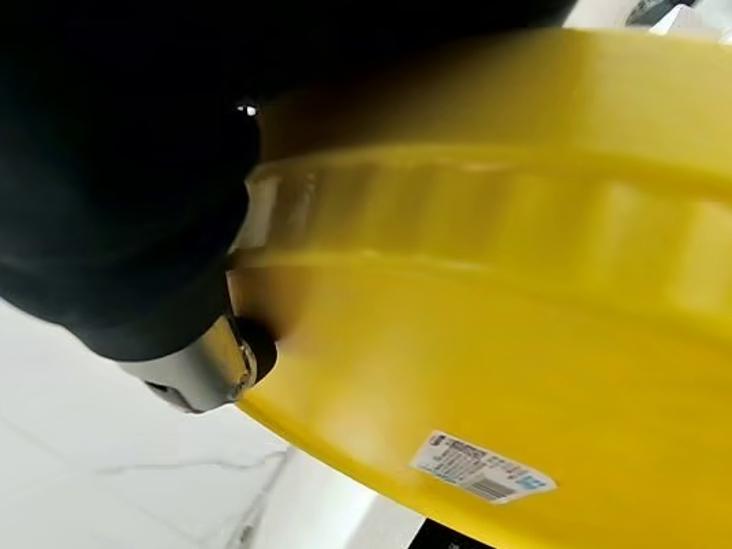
> distance camera point (469, 286)
Options: 63mm | 89mm | 45mm
63mm
> How far away from the viewer does point (639, 276) sit?
Options: 81mm | 56mm
56mm
> Give me the depth of point (613, 26).
Options: 184mm | 1056mm | 589mm | 329mm
589mm
> Tell me which of point (617, 10) and point (163, 284) sits nearer to the lens.
Options: point (617, 10) | point (163, 284)
point (163, 284)
